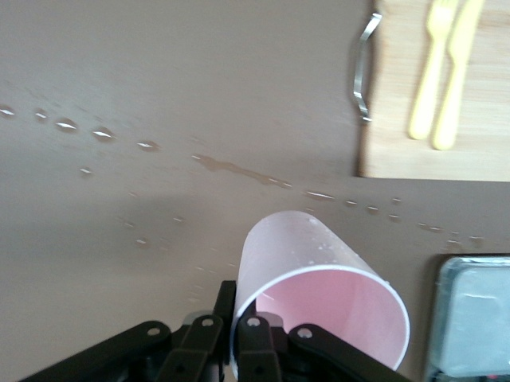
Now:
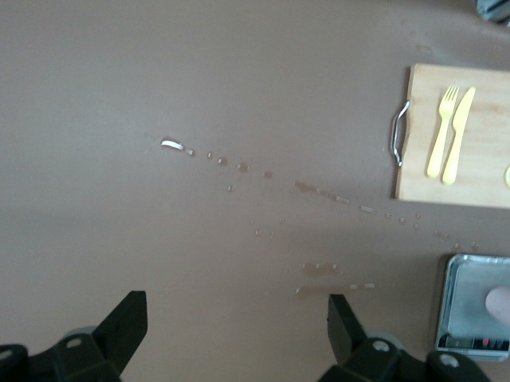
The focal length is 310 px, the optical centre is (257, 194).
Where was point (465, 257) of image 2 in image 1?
[466, 260]
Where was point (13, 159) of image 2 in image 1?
out of view
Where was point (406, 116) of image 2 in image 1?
[375, 38]
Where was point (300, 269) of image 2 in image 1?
[216, 293]
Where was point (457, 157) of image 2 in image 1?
[456, 105]
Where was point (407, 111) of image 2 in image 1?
[377, 30]
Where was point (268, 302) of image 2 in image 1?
hidden
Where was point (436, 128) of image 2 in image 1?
[423, 57]
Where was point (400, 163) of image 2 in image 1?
[367, 118]
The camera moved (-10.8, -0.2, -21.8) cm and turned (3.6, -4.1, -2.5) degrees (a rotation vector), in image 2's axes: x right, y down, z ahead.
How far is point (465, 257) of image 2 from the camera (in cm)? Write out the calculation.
Same point in image 1: (466, 260)
Lens distortion: small
With the camera's turn undone = (466, 260) rotated by (-3.6, 4.1, 2.5) degrees = (500, 295)
Shift in y = 295 - 257 = 38 px
Pixels from centre = 295 - 194 = 101 px
Depth = (focal length · move down - pixels from centre · move ahead) / shift = (310 · (-0.2) - 101 · (-21.8)) / 38 = (-62 - (-2201.8)) / 38 = 2139.8 / 38 = 56.3 cm
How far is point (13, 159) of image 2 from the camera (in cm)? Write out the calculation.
Same point in image 1: out of view, so can't triangulate
Estimated depth ≈ 53.4 cm
